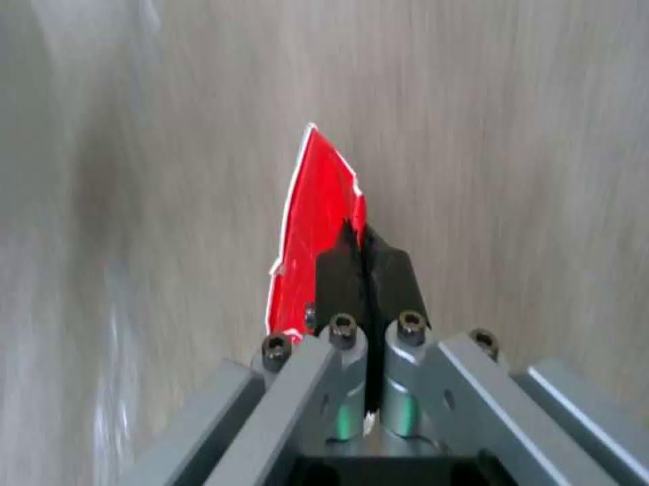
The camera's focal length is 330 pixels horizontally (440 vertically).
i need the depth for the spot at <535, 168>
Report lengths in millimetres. 215 mm.
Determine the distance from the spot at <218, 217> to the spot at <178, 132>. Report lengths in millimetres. 79 mm.
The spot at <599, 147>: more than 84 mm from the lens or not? Yes.
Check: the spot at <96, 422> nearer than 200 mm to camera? No.
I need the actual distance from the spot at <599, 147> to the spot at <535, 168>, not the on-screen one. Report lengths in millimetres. 36 mm.
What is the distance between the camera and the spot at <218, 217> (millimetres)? 298 mm.
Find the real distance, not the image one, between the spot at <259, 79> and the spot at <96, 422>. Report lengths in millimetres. 289 mm.
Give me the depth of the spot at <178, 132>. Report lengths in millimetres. 315 mm.
